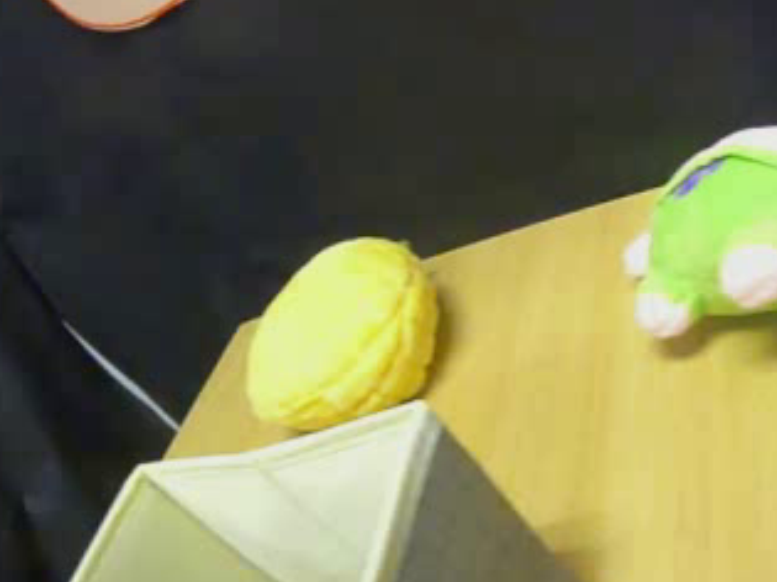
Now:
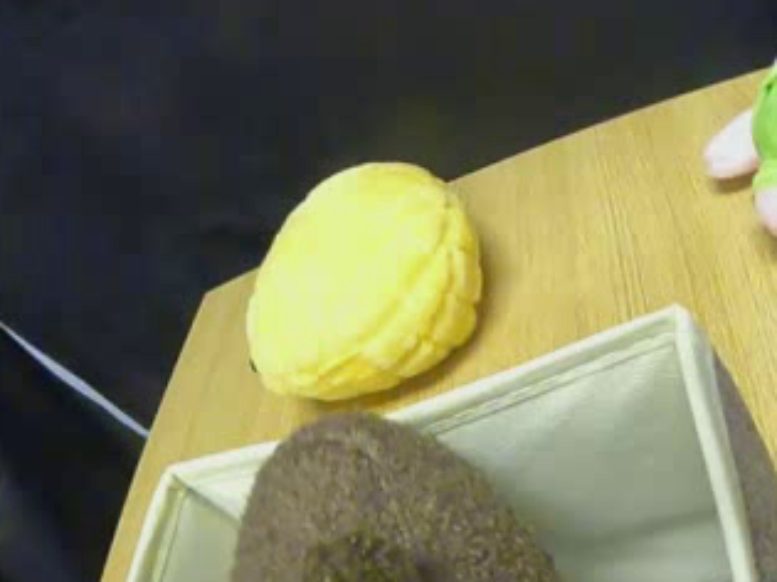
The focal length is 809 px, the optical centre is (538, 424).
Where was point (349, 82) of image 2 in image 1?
[374, 151]
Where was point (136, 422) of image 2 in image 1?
[174, 427]
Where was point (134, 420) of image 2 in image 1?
[173, 424]
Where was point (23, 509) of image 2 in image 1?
[67, 488]
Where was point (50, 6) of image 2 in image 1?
[127, 58]
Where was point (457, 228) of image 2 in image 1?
[411, 303]
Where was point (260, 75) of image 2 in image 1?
[299, 141]
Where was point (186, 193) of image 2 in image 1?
[235, 235]
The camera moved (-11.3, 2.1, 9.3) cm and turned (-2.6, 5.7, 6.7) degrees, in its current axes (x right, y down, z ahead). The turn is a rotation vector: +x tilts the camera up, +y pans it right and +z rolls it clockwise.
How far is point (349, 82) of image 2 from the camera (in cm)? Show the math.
In image 1: (374, 151)
Lens distortion: too large to triangulate
Depth ≈ 63.2 cm
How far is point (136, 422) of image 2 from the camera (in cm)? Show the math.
In image 1: (174, 427)
Lens distortion: too large to triangulate
Depth ≈ 89.1 cm
